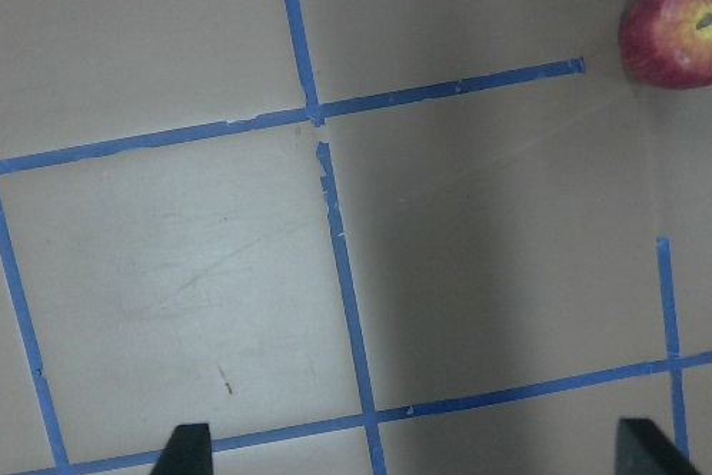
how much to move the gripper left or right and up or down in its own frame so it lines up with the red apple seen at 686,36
Right by 18.9 centimetres; up by 12.8 centimetres
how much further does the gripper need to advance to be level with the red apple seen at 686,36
26.8 centimetres
